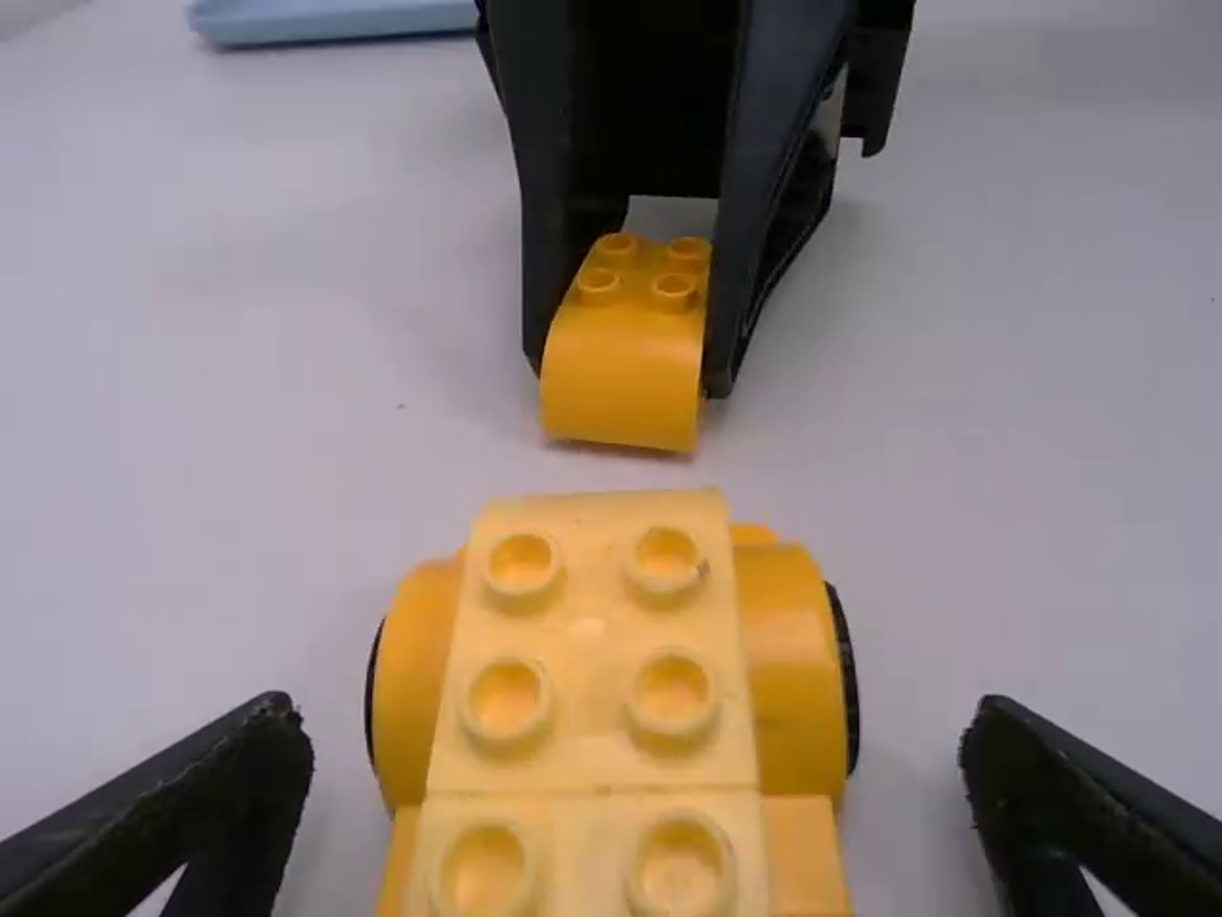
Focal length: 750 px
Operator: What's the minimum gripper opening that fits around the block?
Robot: 3.1 cm
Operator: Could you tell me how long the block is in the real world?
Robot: 4.8 cm
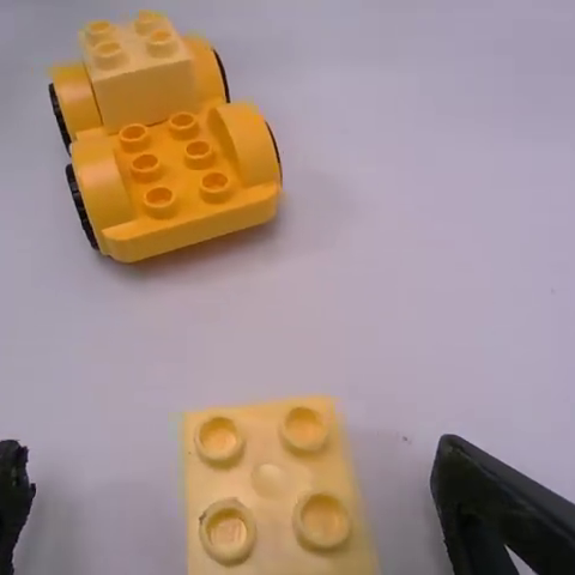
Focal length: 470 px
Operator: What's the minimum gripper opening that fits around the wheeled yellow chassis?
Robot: 5.4 cm
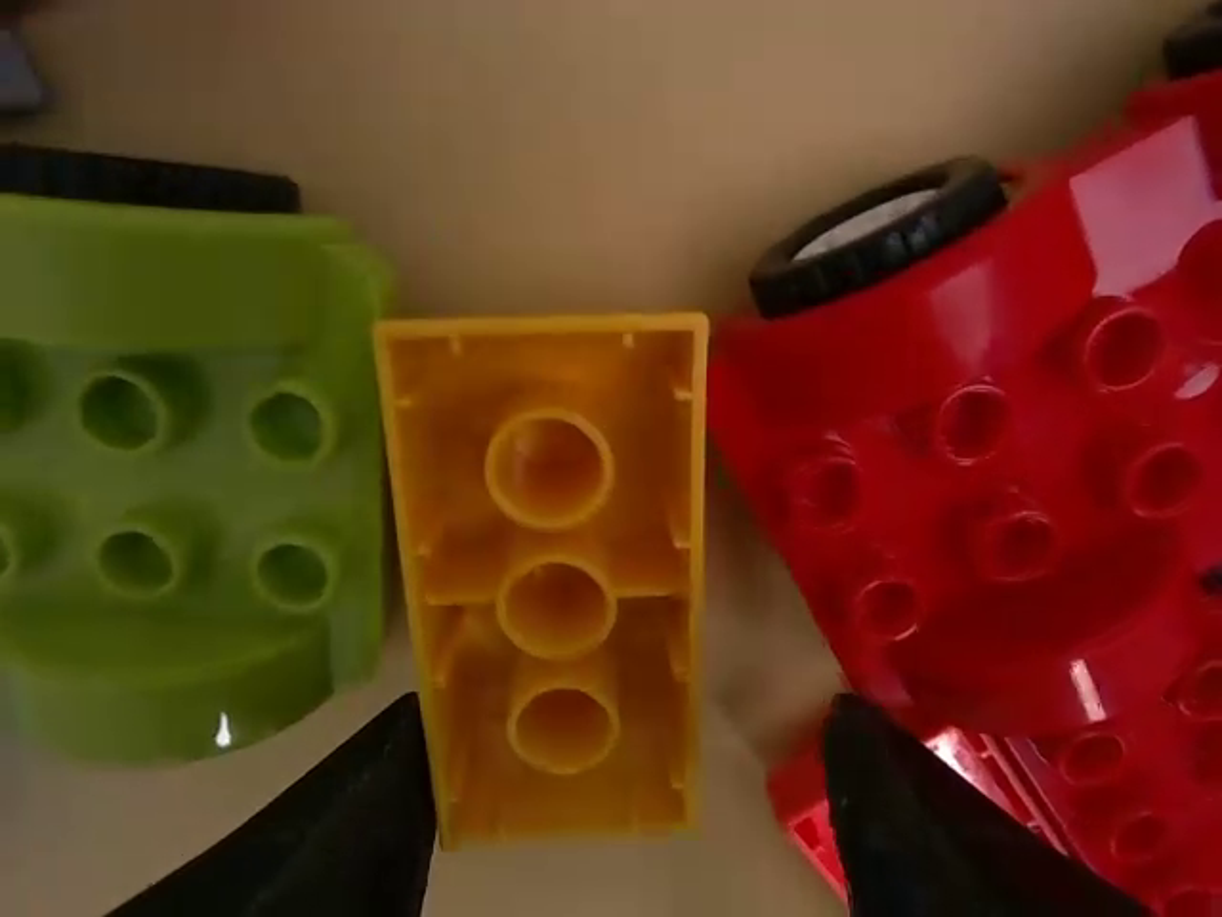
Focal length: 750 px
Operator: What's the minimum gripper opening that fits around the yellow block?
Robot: 3.3 cm
